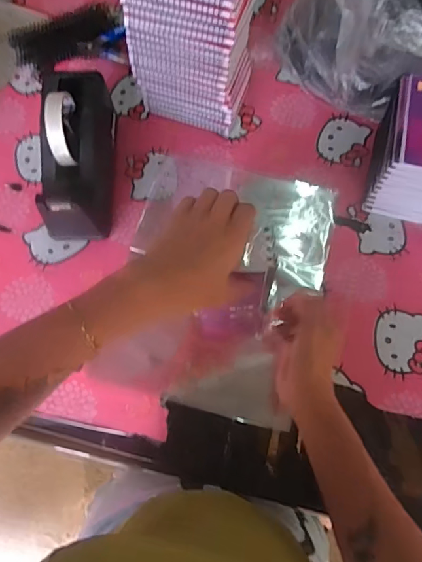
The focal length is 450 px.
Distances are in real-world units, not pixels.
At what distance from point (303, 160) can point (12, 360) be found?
1.558 ft

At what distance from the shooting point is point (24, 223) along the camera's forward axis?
2.114 feet

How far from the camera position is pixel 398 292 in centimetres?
57.7

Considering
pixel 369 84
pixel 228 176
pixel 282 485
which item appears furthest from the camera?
pixel 228 176

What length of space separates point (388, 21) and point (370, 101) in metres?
0.127

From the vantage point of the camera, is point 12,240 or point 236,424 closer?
point 236,424

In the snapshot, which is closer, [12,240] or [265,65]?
[12,240]

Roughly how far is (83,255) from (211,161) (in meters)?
0.223

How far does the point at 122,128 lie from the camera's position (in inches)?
27.07

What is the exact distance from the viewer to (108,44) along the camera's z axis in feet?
2.373

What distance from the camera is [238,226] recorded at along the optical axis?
0.436 m

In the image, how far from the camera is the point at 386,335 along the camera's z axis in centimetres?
56.1

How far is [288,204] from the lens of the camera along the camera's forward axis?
624 mm

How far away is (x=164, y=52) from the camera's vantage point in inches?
22.46

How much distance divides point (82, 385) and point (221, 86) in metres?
0.410

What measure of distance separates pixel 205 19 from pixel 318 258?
30.3cm

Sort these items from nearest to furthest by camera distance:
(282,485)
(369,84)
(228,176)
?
(282,485) → (369,84) → (228,176)

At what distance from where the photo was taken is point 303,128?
0.672 meters

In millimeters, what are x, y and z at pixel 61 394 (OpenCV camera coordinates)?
(-180, 138, 554)

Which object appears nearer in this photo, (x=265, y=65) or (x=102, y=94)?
(x=102, y=94)

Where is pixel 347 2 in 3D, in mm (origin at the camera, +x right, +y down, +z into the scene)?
(163, -331, 546)

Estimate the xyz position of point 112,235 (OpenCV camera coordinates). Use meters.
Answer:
(-0.133, -0.061, 0.627)

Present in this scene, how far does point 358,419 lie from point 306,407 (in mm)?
133
